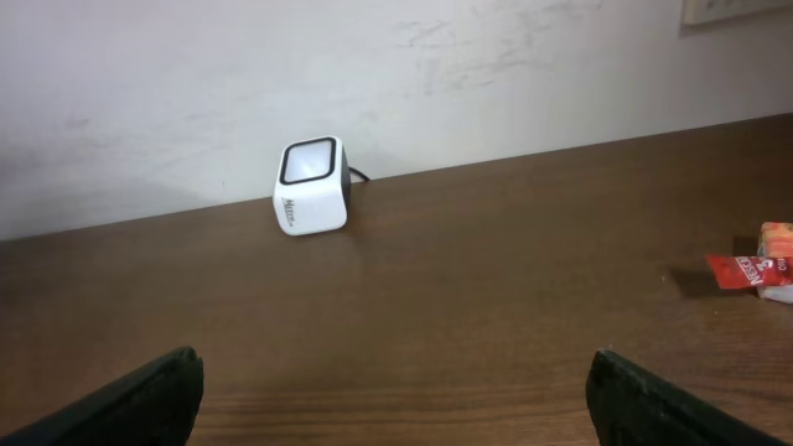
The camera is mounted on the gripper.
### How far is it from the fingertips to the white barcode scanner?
~16.8 inches

